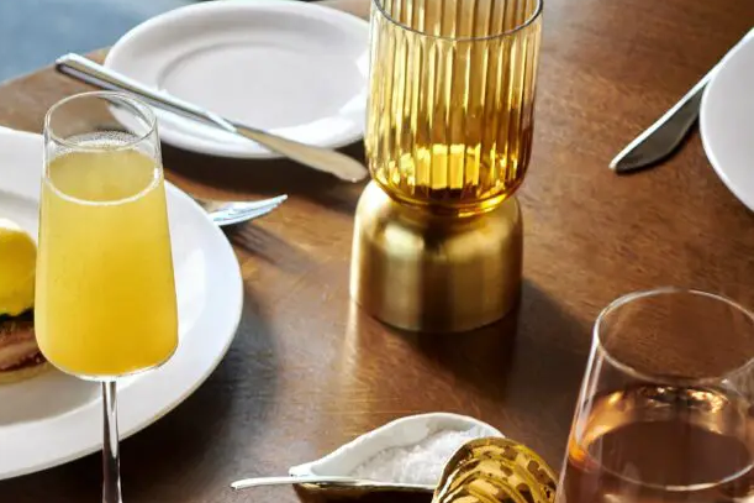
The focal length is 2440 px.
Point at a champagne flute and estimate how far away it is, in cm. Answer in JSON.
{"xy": [106, 336], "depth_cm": 96.5}
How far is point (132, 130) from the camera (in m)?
0.967
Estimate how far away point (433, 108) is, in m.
1.095
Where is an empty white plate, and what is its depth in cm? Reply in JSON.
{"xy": [254, 71], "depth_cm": 133.9}
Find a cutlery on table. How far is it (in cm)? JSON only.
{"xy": [210, 118], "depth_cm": 124.8}
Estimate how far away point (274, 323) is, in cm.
113.4
